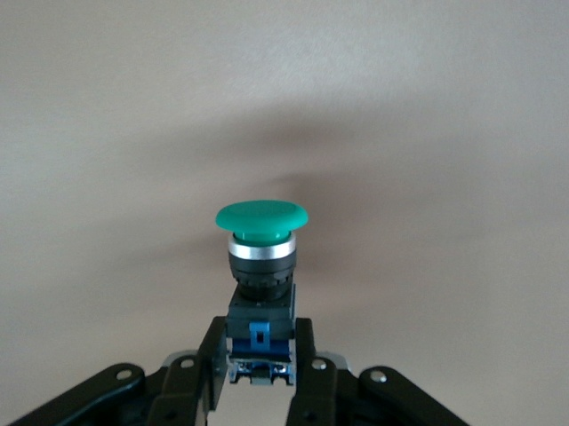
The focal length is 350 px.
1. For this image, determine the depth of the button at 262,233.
Roughly 5in.
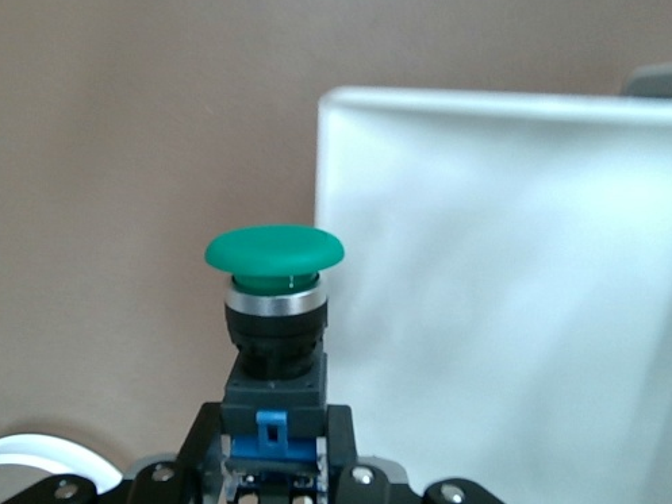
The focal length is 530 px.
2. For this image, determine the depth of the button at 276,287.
Roughly 6in.
